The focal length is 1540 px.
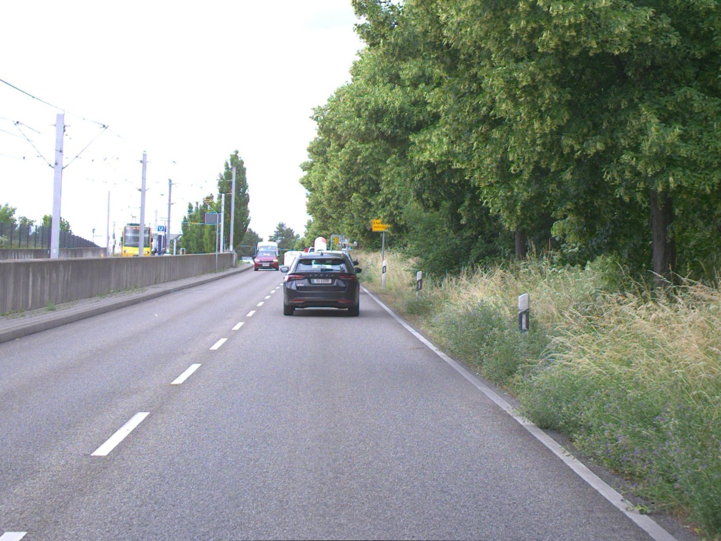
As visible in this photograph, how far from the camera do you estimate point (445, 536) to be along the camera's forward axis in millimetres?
8335

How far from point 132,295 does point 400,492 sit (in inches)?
1307

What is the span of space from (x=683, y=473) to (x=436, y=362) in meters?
12.3

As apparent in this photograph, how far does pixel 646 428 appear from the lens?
10256 mm

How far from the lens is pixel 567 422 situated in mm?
12514

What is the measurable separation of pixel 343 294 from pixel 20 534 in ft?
85.6

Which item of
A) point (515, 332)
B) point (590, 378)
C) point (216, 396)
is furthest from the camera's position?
point (515, 332)

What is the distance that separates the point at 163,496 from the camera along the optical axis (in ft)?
31.8

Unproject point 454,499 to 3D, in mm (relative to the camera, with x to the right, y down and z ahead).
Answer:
(587, 1423, 9679)

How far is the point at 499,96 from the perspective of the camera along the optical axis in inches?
695

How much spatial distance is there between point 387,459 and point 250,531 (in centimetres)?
300

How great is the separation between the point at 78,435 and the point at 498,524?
492 cm

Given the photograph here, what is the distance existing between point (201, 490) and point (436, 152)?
23.4 m

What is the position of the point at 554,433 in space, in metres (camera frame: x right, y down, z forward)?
(1.65, 1.37, 13.15)

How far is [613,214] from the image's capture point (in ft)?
69.8

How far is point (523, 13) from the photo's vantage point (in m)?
16.0

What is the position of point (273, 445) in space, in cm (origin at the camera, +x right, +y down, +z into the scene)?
(-69, 137, 1223)

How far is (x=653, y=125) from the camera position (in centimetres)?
1662

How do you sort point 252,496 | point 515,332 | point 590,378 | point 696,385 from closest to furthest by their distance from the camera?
point 252,496 < point 696,385 < point 590,378 < point 515,332

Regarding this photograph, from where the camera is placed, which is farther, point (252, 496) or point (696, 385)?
point (696, 385)

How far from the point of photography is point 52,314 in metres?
30.5

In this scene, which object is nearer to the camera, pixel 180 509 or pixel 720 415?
pixel 180 509

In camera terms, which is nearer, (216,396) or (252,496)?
(252,496)
